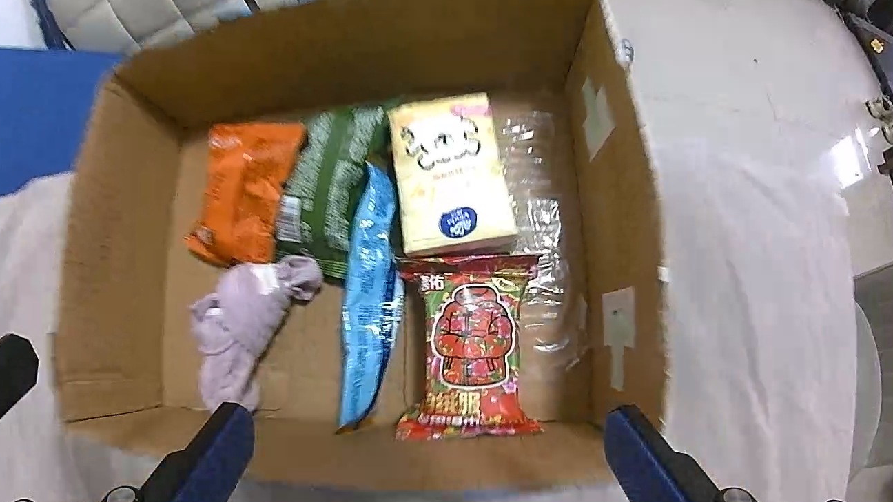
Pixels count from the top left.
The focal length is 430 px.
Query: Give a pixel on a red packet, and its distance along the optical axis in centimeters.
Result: (469, 348), 24.3 centimetres
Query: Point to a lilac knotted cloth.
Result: (251, 315)
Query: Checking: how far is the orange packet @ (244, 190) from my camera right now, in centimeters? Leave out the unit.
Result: 25.8
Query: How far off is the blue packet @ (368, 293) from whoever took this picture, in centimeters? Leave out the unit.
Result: 24.8
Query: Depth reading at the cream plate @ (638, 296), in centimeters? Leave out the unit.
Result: Can't see any cream plate
